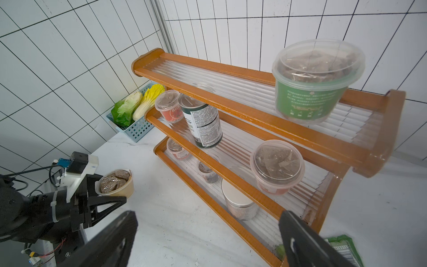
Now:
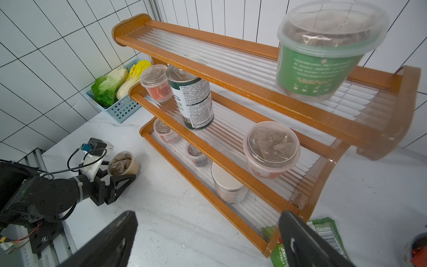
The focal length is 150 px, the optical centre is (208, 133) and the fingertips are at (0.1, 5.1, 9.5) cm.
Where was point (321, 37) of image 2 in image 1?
[307, 75]
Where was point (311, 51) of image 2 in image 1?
[300, 86]
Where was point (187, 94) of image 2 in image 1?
[197, 117]
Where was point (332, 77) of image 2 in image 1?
[322, 104]
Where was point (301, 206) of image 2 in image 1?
[310, 222]
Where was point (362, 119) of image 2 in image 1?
[358, 139]
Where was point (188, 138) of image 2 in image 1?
[199, 156]
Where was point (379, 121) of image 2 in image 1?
[369, 141]
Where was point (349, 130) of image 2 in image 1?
[341, 150]
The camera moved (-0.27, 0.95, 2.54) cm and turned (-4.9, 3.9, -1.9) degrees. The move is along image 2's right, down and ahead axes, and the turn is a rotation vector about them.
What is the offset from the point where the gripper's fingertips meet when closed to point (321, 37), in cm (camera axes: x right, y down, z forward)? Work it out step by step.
Match in image 1: (307, 75)
Lens distortion: small
Without the rotation = (307, 75) rotated by (4.9, -3.9, 1.9) degrees = (298, 66)
Disparity in y = 66 − 37 = 29 px
Pixels from centre = 66 − 133 = -67 px
Depth = (focal length × move down − pixels from centre × move ahead) ÷ disparity = (150 × 0.95 − (-67) × 2.54) ÷ 29 = (142.5 − (-170.18)) ÷ 29 = 312.68 ÷ 29 = 10.8 cm
Right of the camera ≈ 8.2 cm
Down from the camera ≈ -6.5 cm
From the fingertips = (right, down, depth) − fingertips = (8.2, -6.5, 10.8) − (0.1, 5.1, 9.5) = (8.1, -11.6, 1.3) cm
If I closed now, would that point be between the fingertips? no
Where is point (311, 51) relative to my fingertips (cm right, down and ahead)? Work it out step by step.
Match in image 1: (300, 86)
Lens distortion: small, but non-square pixels can throw off triangulation
Depth ≈ 12.0 cm
Right of the camera ≈ 8.3 cm
Down from the camera ≈ -6.1 cm
From the fingertips = (right, down, depth) − fingertips = (8.3, -6.1, 12.0) − (0.1, 5.1, 9.5) = (8.2, -11.2, 2.5) cm
If I closed now, would that point be between the fingertips? no
